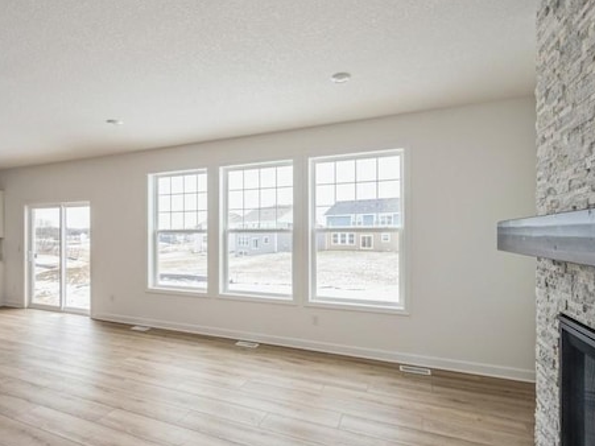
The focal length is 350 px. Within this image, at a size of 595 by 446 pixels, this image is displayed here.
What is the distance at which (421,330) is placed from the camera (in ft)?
12.8

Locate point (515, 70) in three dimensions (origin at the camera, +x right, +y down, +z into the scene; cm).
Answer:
(170, -121, 308)

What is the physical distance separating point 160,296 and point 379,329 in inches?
122

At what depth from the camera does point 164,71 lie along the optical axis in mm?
2669

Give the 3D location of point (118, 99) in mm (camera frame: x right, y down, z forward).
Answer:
(-1723, -1175, 3140)

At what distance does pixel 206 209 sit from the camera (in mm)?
4863

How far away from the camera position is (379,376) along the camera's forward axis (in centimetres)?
355

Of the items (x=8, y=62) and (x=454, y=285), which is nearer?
(x=8, y=62)

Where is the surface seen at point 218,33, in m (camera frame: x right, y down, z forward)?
(-0.52, -1.22, 2.22)

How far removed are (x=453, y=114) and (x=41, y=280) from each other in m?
7.15

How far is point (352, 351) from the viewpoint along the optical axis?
13.5 ft

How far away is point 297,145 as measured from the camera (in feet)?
14.3

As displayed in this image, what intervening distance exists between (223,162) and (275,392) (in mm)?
2931

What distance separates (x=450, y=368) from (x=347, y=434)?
1.75 meters

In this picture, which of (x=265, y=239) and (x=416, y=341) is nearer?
(x=416, y=341)

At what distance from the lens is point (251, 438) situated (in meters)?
2.37

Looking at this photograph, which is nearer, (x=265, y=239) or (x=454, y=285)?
(x=454, y=285)

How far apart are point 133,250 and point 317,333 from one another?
3.05 m

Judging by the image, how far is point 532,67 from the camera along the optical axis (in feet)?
9.94

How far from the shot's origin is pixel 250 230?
184 inches

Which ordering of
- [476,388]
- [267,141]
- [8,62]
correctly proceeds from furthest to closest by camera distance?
[267,141] → [476,388] → [8,62]

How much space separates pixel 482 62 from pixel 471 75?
22cm

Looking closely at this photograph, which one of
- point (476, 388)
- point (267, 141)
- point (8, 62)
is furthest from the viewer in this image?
point (267, 141)
